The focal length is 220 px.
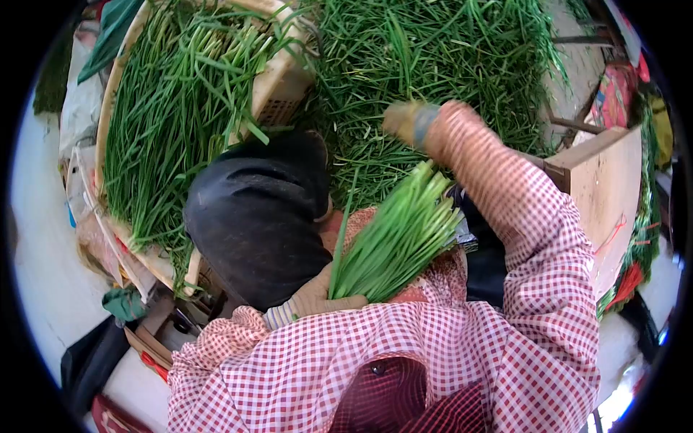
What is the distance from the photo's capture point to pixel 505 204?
209mm

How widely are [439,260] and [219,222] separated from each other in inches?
14.67

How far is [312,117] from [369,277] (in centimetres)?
47.8

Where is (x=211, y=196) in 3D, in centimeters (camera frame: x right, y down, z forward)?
(-13.7, -1.5, 19.0)

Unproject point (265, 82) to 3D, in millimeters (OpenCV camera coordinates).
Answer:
(-109, -170, 242)

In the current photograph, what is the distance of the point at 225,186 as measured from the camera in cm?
19.6

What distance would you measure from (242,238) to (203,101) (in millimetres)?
247

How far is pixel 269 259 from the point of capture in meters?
0.240

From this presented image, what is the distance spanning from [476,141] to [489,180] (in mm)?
51

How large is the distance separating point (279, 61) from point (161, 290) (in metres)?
1.172

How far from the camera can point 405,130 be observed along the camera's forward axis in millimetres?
291

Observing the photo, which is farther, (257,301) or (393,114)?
(393,114)

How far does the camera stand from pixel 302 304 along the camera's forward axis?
25.2 cm

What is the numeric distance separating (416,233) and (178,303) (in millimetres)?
1147

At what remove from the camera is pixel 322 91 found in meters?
0.542

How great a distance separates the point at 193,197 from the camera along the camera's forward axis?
0.194 m

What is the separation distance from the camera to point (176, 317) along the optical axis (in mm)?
780

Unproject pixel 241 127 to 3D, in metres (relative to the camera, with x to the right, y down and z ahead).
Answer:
(-0.148, -0.116, 0.263)

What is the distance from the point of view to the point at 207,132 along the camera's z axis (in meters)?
0.303
